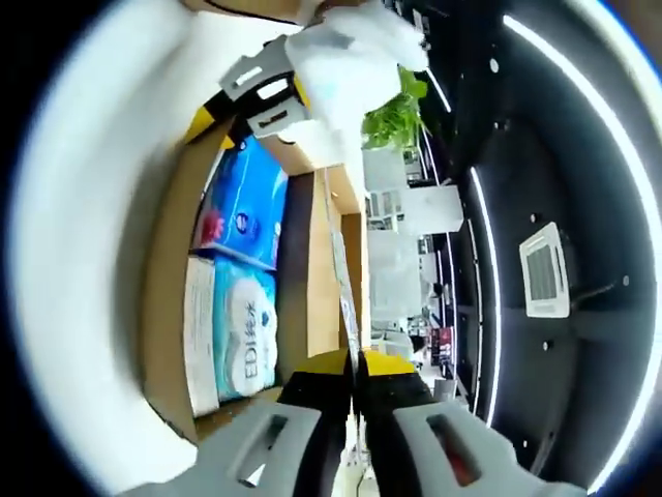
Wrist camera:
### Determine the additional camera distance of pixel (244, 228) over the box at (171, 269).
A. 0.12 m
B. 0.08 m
B

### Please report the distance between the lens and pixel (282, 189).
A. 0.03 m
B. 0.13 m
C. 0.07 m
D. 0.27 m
D

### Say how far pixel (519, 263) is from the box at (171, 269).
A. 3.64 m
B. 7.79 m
A

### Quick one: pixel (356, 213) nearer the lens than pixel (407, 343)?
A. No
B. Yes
B

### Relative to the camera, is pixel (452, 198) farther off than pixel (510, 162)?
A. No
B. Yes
B

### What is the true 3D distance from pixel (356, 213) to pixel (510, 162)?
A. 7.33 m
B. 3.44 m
B

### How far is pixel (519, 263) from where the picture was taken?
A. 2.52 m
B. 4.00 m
A

